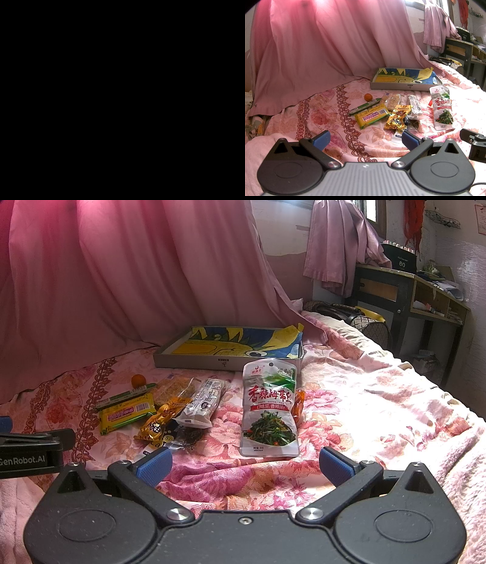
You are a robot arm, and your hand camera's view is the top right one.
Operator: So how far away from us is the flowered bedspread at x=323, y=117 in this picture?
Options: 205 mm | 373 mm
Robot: 373 mm
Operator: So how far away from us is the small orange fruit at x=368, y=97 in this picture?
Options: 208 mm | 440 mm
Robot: 440 mm
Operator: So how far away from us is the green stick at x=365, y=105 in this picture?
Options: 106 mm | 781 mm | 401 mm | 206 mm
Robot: 401 mm
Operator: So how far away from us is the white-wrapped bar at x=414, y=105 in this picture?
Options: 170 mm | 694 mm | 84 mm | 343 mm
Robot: 343 mm
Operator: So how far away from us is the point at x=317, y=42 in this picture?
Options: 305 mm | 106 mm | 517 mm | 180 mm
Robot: 517 mm
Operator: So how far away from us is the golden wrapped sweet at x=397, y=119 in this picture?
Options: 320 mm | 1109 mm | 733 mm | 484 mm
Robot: 320 mm
